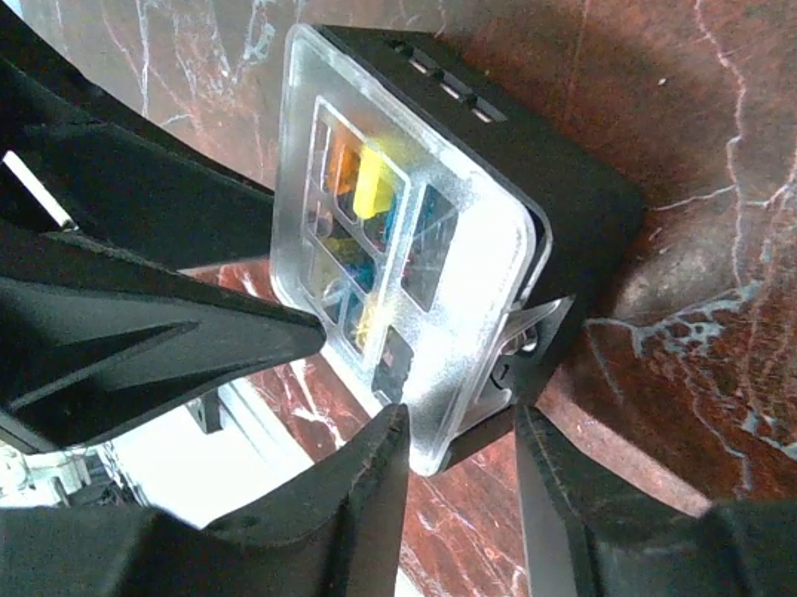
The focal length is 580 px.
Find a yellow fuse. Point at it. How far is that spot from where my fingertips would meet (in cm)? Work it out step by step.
Where the fingertips would meet: pixel (444, 415), depth ≈ 14.9 cm
Yellow fuse: pixel (371, 192), depth ≈ 13.4 cm
Forward = object depth - fingertip depth = 13.4 - 14.9 = -1.5 cm
Right of the fingertips ≈ -1.6 cm
Down from the fingertips ≈ -5.3 cm
Straight-line distance = √(forward² + right² + down²) = √((-1.5)² + (-1.6)² + (-5.3)²) = 5.7 cm
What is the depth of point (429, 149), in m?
0.115
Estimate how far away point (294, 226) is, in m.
0.165
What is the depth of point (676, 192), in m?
0.118
